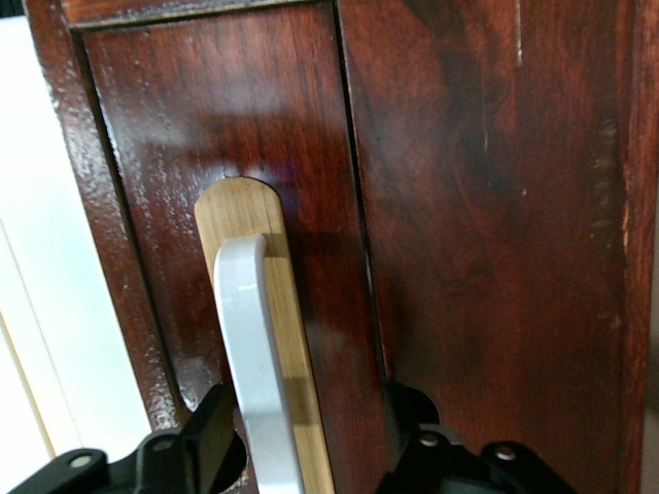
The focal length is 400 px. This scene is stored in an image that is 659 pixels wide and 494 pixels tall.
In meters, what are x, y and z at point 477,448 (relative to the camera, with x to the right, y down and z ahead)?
(0.062, 0.084, 0.170)

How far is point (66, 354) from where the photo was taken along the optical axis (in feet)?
0.491

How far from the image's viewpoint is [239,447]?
0.166 m

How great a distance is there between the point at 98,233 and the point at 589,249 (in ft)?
0.591

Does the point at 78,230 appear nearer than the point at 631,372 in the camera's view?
Yes

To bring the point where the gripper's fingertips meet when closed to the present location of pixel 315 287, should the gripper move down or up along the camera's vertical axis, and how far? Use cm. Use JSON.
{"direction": "up", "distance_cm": 4.0}

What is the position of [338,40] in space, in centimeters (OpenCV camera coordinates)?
(0.2, -6.8, 12.7)

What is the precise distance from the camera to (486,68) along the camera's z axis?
0.434ft

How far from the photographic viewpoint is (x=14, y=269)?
0.140m

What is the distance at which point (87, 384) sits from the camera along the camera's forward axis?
0.154m

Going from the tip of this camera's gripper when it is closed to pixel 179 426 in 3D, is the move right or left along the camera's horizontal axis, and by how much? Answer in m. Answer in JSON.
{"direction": "left", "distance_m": 0.050}

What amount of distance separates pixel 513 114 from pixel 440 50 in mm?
34

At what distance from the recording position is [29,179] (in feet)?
0.436

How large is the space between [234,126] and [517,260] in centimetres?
11.3

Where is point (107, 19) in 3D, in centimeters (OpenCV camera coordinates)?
(-6.8, -7.1, 12.1)

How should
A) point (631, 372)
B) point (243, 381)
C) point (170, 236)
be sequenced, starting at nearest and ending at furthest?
point (243, 381) → point (170, 236) → point (631, 372)

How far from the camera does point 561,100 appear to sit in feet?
0.449

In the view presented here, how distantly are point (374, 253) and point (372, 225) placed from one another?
0.034 feet

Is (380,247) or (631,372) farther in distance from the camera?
(631,372)

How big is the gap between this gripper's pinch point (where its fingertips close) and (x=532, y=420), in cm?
9.9

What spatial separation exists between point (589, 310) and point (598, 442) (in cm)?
6.4

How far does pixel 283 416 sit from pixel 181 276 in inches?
2.41

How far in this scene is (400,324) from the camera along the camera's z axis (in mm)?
153

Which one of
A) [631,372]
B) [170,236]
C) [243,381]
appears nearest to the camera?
[243,381]

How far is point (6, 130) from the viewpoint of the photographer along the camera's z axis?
129 millimetres

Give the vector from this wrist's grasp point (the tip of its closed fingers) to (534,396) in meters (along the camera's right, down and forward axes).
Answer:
(0.097, 0.008, 0.002)

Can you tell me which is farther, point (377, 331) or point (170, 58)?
point (377, 331)
